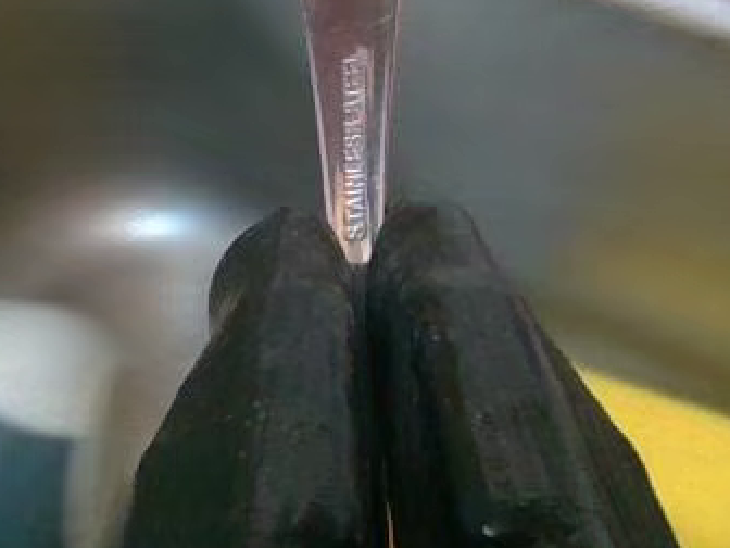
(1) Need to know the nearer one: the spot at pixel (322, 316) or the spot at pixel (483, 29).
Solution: The spot at pixel (322, 316) is nearer the lens.
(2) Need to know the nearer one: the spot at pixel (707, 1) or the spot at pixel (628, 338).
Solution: The spot at pixel (707, 1) is nearer the lens.
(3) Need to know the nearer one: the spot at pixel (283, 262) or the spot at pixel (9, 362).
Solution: The spot at pixel (283, 262) is nearer the lens.
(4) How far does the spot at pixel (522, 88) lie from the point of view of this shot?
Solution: Estimated at 230 millimetres.
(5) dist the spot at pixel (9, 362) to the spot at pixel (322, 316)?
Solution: About 163 millimetres, straight-line.
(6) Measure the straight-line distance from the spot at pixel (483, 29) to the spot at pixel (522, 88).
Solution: Around 19 millimetres.
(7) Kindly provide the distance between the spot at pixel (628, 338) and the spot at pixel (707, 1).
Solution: Best guess: 103 millimetres.
